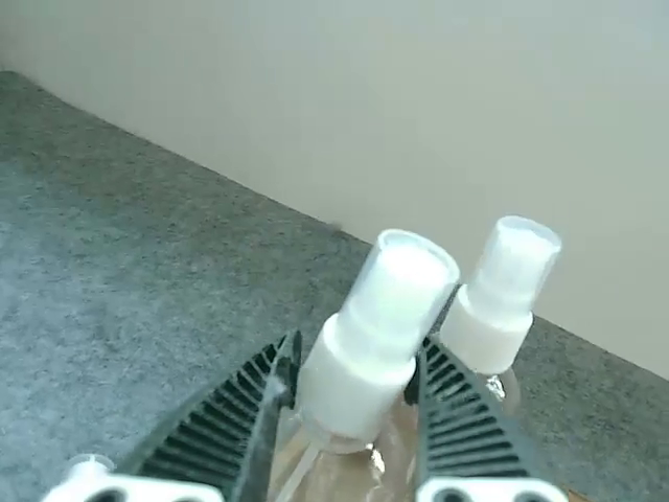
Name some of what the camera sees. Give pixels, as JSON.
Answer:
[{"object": "upright clear plastic bottle", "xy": [339, 464]}]

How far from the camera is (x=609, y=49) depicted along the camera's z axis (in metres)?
0.25

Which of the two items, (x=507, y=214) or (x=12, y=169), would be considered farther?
(x=12, y=169)

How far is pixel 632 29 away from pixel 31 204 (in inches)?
15.25

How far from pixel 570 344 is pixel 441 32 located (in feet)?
0.71

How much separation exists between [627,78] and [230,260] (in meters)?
0.26

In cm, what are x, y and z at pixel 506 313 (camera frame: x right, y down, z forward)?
(4.3, 1.7, 12.6)

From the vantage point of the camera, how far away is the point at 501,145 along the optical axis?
11.75 inches

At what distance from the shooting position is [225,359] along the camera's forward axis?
250 mm

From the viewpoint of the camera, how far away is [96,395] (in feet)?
0.72

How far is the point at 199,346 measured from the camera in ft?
0.83

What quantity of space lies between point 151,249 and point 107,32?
23.9 centimetres

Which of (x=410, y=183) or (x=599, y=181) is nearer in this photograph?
(x=599, y=181)

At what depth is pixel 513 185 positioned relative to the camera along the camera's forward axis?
0.998 feet

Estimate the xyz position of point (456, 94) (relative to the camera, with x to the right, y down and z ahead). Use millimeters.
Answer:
(69, -99, 299)

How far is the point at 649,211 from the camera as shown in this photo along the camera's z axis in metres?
0.27

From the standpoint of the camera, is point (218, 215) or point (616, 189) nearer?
point (616, 189)

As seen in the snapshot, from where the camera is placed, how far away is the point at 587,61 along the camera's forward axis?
25.8 cm
